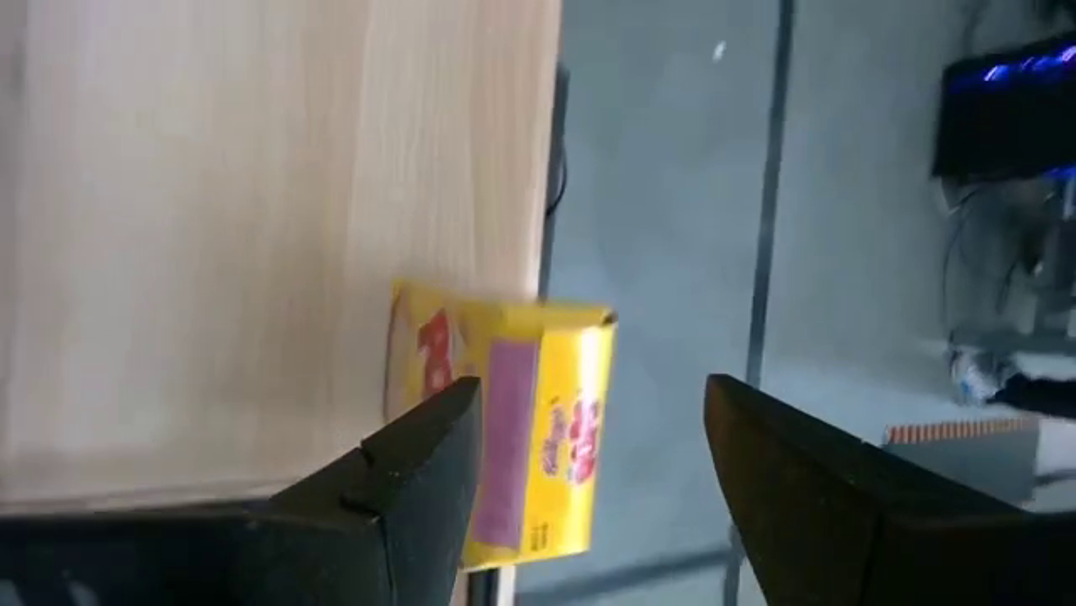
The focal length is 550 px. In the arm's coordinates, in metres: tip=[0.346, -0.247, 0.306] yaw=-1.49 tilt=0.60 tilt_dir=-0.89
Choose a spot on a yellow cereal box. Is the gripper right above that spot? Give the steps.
Yellow cereal box: at (522, 421)
Where the gripper would land: (517, 370)
Offset right in the picture ≈ 0.001 m
Offset up in the picture ≈ -0.013 m
Picture right, in the arm's axes = (cos(yaw), sin(yaw)) = (cos(-1.49), sin(-1.49)) = (0.081, -0.997)
Picture up, in the arm's axes = (-sin(yaw), cos(yaw)) = (0.997, 0.081)
Move = offset right · picture right + offset up · picture up = 0.001 · (0.081, -0.997) + (-0.013) · (0.997, 0.081) = (-0.013, -0.002) m
Goal = tip + move = (0.346, -0.247) + (-0.013, -0.002) = (0.333, -0.249) m
Distance to move = √((-0.013)² + (-0.002)²) = 0.013 m
Lined up (within 0.02 m)? 0.013 < 0.02, so yes
